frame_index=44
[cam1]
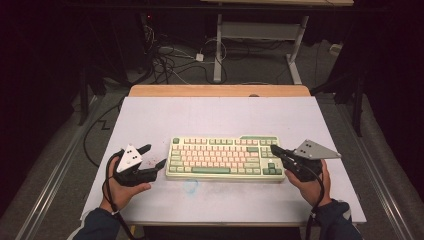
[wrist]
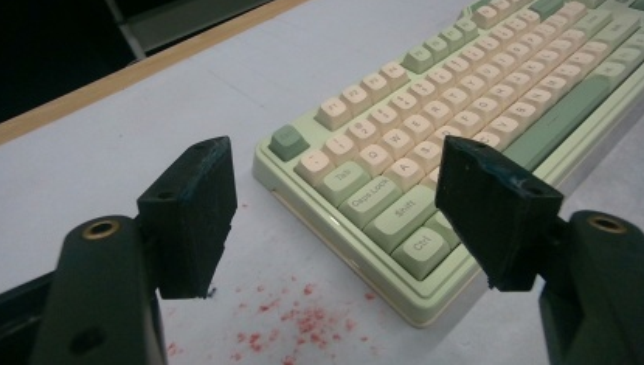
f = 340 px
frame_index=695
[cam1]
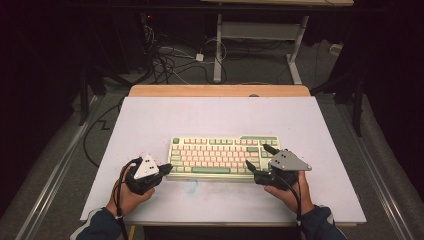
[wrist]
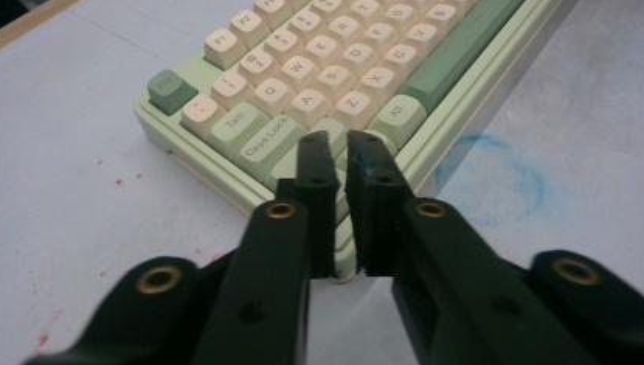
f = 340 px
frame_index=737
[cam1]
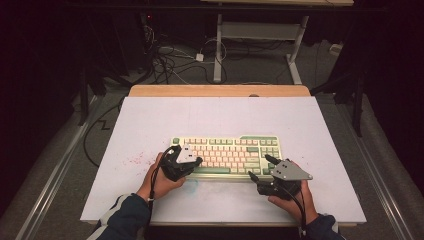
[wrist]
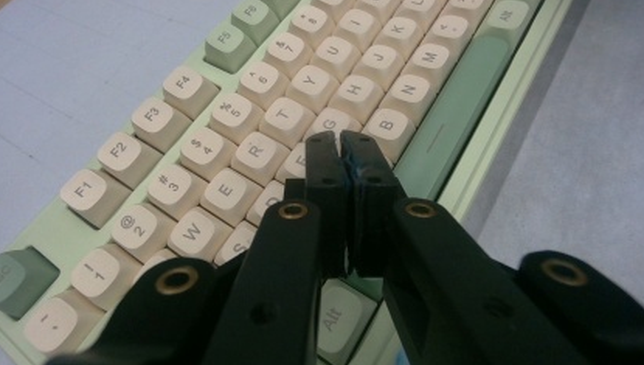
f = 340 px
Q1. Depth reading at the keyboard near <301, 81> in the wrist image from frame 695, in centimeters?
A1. 16.3 cm

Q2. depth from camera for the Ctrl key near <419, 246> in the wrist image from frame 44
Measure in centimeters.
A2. 15.4 cm

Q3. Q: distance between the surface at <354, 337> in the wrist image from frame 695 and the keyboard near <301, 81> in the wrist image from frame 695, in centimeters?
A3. 11.6 cm

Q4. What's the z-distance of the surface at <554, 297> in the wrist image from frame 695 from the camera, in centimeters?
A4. 5.6 cm

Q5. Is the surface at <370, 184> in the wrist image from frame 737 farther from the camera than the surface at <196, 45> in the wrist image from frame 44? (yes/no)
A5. no

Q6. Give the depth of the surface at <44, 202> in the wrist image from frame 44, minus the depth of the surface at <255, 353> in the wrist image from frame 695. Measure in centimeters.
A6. 20.4 cm

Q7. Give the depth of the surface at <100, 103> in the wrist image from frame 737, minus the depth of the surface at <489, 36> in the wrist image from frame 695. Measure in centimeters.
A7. 3.1 cm

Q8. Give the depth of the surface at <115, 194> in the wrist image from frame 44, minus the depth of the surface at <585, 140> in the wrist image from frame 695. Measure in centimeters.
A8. 9.1 cm

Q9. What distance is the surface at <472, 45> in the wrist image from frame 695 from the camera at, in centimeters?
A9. 15.9 cm

